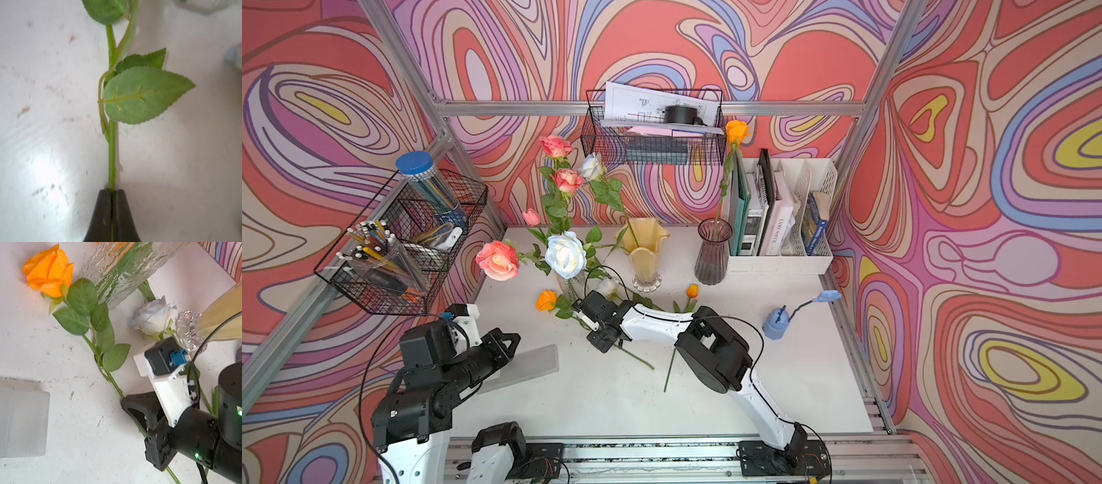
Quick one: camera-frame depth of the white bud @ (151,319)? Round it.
approximately 38 centimetres

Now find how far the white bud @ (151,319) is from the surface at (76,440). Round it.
approximately 21 centimetres

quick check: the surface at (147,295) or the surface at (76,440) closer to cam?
the surface at (76,440)

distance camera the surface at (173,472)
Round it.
approximately 40 centimetres

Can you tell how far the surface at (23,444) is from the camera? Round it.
approximately 26 centimetres

